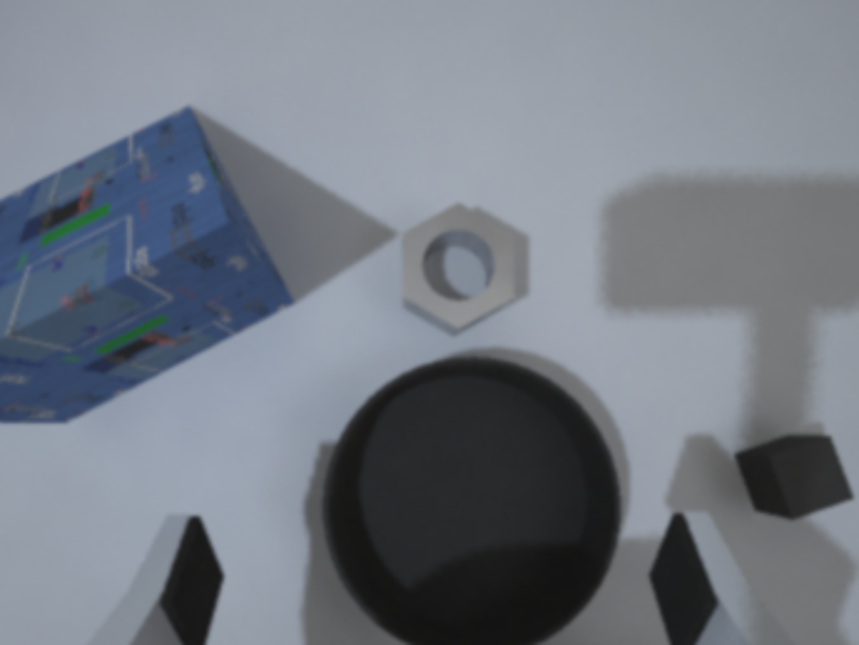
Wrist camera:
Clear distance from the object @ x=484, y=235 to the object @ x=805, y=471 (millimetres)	84
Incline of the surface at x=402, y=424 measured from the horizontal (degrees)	0
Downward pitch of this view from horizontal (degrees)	80
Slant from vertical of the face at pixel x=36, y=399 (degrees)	0
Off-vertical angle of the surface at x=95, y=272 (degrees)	44
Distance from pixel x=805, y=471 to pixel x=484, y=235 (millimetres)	112
